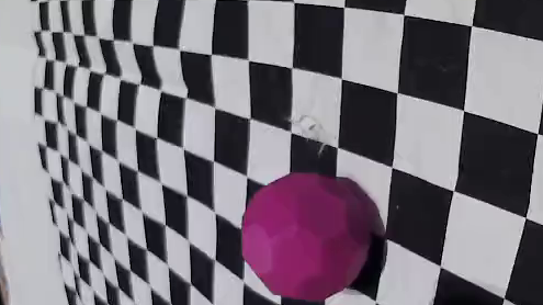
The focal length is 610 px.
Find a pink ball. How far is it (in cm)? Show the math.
Position in the image: (307, 222)
Edge pixels: (242, 226), (369, 246)
Span in the image = √((369 − 242)² + (246 − 226)²) = 129 px
Physical span ≈ 3.3 cm
Depth = focal length × physical span / span in the image = 610 × 3.3 / 129 = 15.6 cm
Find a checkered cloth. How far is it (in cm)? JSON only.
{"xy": [449, 92], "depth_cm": 13.4}
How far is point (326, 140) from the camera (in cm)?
17.0
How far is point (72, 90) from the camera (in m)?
0.310
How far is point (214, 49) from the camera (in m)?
0.197
